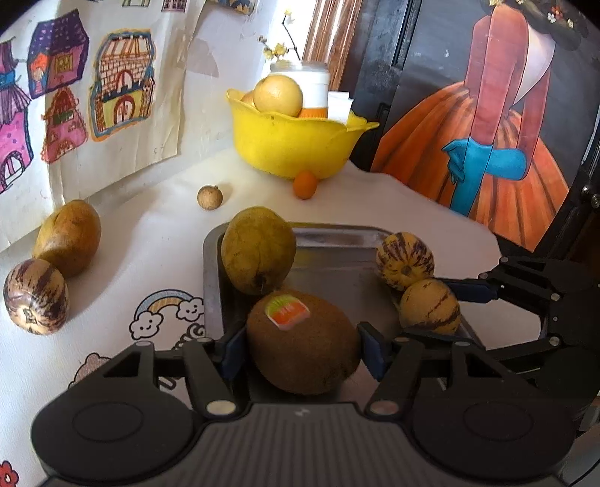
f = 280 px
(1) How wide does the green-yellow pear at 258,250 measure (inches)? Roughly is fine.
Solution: The green-yellow pear at 258,250: about 2 inches.
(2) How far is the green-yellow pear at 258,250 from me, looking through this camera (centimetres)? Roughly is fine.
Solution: That's 17 centimetres.
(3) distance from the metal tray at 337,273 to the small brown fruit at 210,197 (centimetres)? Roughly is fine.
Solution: It's about 15 centimetres.
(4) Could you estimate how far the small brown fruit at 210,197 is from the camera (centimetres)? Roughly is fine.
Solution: The depth is 27 centimetres.
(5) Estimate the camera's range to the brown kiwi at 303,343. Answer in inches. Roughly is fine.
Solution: It's about 5 inches away.
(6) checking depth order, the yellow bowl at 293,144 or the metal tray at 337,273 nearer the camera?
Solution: The nearer one is the metal tray.
